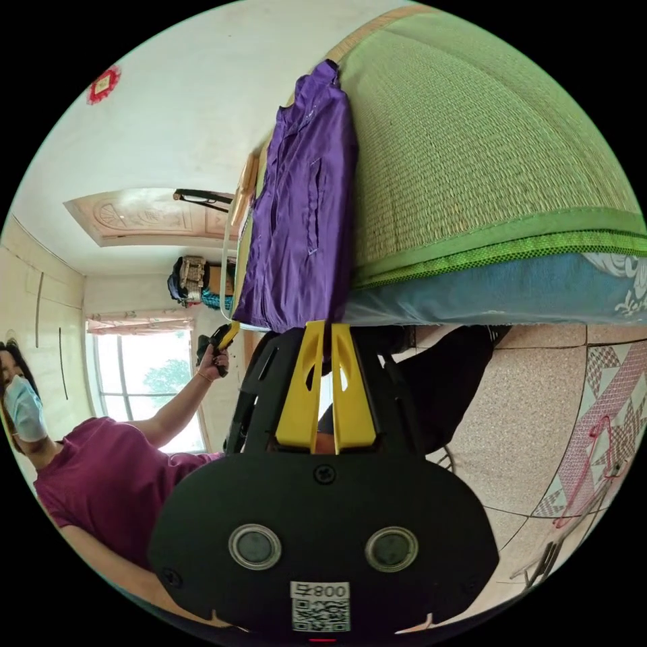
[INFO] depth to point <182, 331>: 2563 mm
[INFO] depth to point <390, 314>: 214 mm
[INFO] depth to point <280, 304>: 359 mm
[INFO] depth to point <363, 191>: 175 mm
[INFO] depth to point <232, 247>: 2014 mm
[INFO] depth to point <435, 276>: 134 mm
